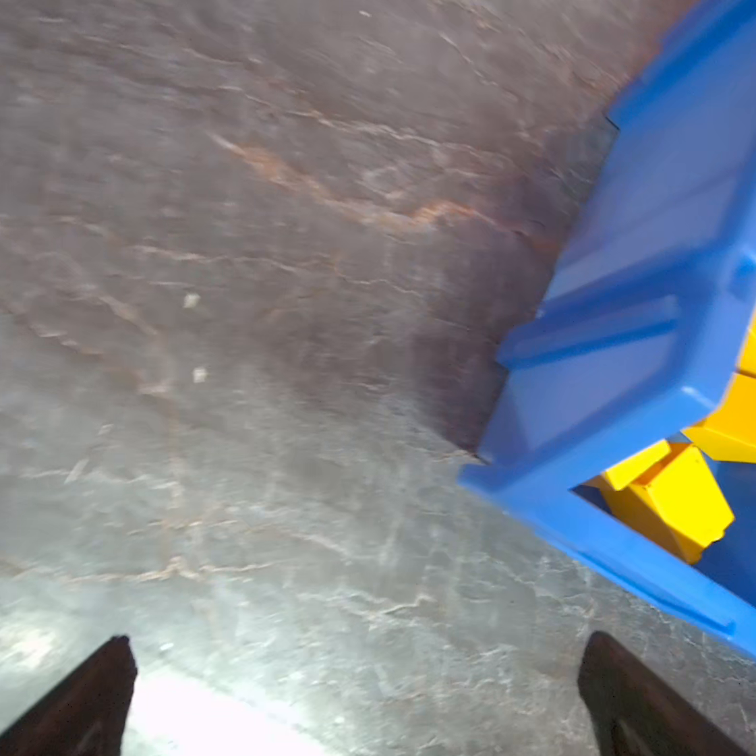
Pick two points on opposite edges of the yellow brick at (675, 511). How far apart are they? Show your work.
True span ≈ 4.1 cm
Edge pixels: (647, 470), (702, 551)
Span in pixels = √((702 - 647)² + (551 - 470)²) = 98 px
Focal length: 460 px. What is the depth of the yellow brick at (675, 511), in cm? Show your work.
Distance from the camera = focal length · true span / span in pixels = 460 · 4.1 / 98 = 19.2 cm
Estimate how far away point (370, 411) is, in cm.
20.5
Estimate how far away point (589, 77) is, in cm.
23.8
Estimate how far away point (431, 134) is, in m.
0.217
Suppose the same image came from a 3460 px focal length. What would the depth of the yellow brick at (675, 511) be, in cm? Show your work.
Distance from the camera = focal length · true span / span in pixels = 3460 · 4.1 / 98 = 144.8 cm
